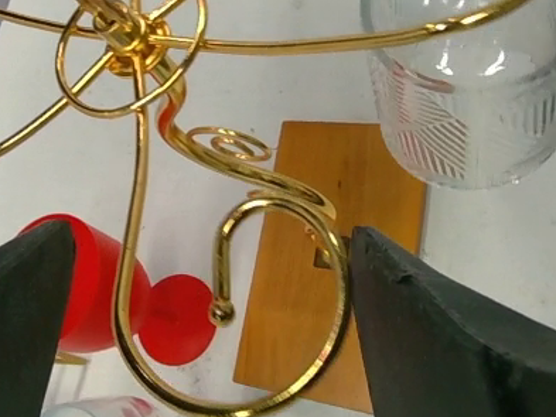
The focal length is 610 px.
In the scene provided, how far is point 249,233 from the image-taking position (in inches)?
20.30

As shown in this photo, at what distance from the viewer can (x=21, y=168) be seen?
62.2 centimetres

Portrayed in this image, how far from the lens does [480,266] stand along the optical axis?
1.471ft

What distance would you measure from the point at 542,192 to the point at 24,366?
1.350ft

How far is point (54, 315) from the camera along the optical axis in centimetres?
13.2

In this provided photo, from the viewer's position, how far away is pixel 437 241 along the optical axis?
1.520 ft

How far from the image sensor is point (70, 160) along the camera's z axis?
60.4 cm

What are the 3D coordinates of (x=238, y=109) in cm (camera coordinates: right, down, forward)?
(-3.7, -9.1, 55.6)

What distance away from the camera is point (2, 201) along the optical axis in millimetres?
617

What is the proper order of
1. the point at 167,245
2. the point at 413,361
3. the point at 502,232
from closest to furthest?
the point at 413,361 < the point at 502,232 < the point at 167,245

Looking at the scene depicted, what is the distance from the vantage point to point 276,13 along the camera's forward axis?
0.574 metres

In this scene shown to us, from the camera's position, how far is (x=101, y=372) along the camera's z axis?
52.2 centimetres

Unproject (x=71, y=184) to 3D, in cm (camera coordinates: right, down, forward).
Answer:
(-20.5, -2.4, 59.4)

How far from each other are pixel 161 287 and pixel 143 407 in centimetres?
17.8

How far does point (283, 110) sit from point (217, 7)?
145mm

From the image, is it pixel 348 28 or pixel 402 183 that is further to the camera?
pixel 348 28

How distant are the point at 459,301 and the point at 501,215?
38.0 centimetres

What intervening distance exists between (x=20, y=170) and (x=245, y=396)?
339 mm

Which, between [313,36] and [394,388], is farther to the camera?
[313,36]

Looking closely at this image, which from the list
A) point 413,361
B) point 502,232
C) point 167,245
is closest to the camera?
point 413,361

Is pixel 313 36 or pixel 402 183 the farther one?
pixel 313 36

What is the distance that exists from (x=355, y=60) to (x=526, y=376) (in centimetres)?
49.2

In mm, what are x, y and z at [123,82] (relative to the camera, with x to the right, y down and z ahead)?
(-158, -129, 610)
